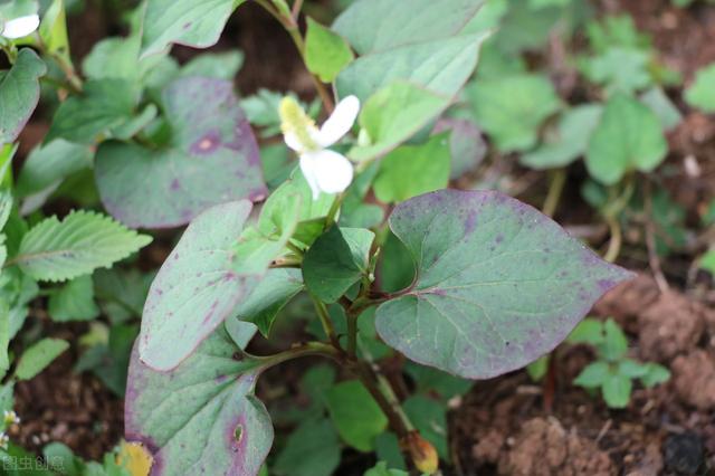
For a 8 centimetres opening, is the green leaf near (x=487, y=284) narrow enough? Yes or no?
Yes
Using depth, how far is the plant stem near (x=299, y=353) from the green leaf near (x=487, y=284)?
About 5.6 centimetres, straight-line.
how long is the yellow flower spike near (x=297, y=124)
My estimate is 1.4 centimetres.
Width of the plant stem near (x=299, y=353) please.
I'd put it at 0.3 centimetres.
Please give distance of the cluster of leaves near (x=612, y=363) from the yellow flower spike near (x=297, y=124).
Looks like 14.3 centimetres.
